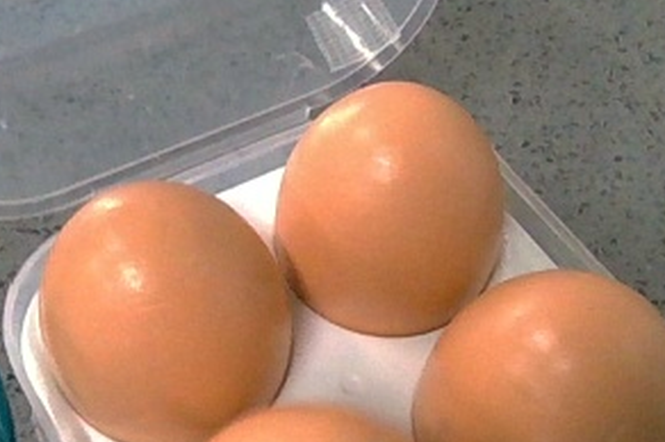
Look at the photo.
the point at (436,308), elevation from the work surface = 4.0 centimeters
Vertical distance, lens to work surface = 16.8 centimeters
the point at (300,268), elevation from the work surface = 3.8 centimeters
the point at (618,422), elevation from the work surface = 5.7 centimeters
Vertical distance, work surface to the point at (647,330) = 5.9 centimeters
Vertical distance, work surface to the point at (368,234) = 5.0 centimeters
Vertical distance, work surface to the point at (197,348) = 5.2 centimeters
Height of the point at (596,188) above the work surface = 0.0 centimeters
